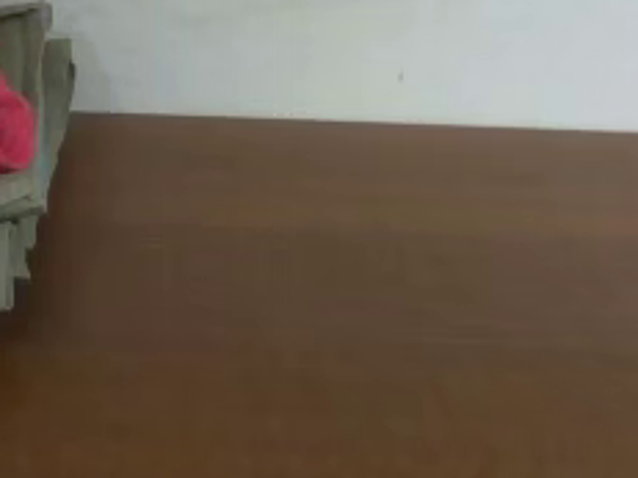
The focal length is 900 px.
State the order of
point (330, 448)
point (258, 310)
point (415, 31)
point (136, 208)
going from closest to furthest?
point (330, 448), point (258, 310), point (136, 208), point (415, 31)

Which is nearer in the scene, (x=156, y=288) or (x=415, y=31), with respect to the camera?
(x=156, y=288)

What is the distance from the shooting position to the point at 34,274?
17.15 inches

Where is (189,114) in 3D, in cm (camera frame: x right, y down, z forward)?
(-9.3, -8.8, 62.9)

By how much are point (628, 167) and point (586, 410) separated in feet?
0.87

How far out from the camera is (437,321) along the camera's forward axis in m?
0.44

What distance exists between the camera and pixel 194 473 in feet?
1.11

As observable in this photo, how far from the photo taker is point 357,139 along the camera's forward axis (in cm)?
61.8

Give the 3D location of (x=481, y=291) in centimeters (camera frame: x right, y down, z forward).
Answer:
(7.8, 2.6, 47.2)

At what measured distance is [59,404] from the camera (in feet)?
1.18

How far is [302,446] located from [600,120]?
1.322ft

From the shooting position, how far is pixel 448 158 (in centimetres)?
60.5

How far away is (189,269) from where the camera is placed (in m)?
0.46

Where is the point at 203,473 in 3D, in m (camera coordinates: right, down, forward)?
(-0.045, 0.089, 0.338)

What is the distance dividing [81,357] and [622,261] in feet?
0.96

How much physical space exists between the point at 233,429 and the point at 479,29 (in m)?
0.37

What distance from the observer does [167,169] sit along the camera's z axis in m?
0.55

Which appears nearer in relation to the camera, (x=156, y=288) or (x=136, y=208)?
(x=156, y=288)

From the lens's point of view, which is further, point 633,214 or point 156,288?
point 633,214

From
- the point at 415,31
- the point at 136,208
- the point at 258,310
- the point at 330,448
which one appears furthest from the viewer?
the point at 415,31

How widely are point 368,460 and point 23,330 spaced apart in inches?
6.46

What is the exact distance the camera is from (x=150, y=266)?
0.46 meters

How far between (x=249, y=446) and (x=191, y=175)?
233mm
